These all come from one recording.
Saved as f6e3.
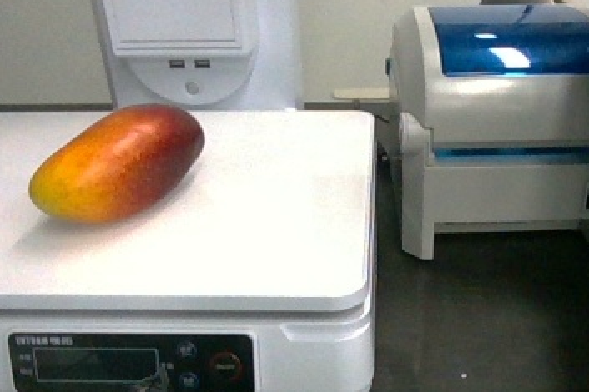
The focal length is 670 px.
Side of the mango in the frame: left.
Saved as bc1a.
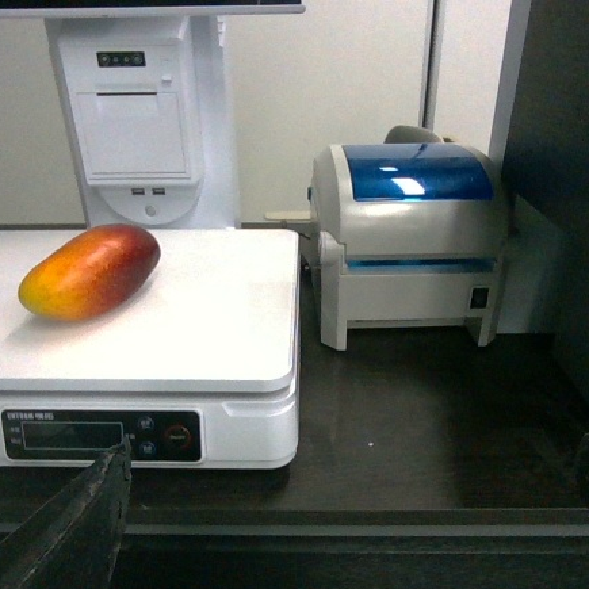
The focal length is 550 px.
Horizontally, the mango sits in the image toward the left.
